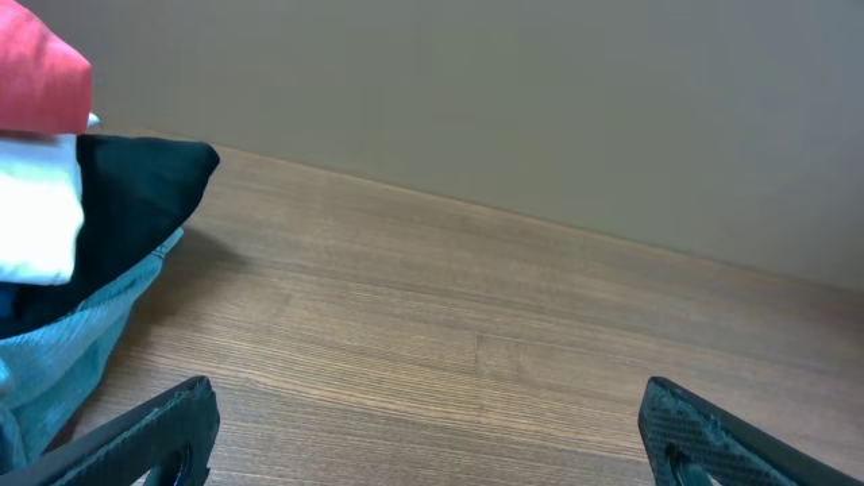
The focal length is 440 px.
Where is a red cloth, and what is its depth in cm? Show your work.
Pixel: (46, 73)
Opposite edges: (45, 27), (45, 132)
Size in the image = 132 - 27 = 105 px
True size ≈ 6.1 cm
Depth = focal length · true size / size in the image = 440 · 6.1 / 105 = 25.6 cm
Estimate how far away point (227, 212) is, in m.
0.46
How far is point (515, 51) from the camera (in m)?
0.52
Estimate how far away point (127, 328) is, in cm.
30.0
